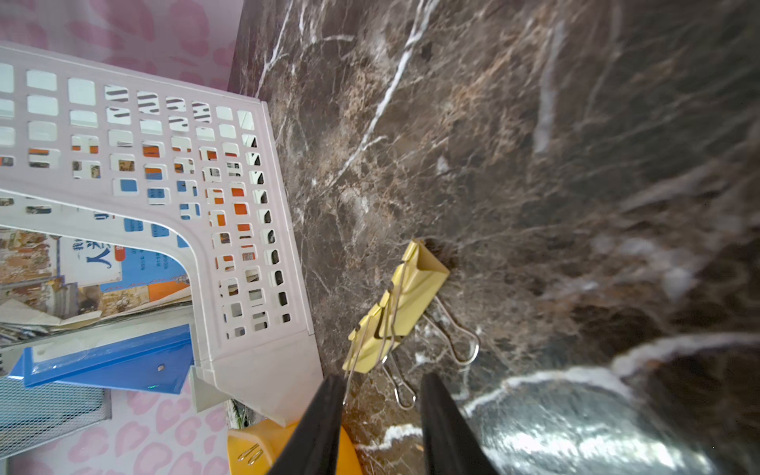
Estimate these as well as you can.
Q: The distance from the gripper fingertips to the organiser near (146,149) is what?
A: About 27.5 cm
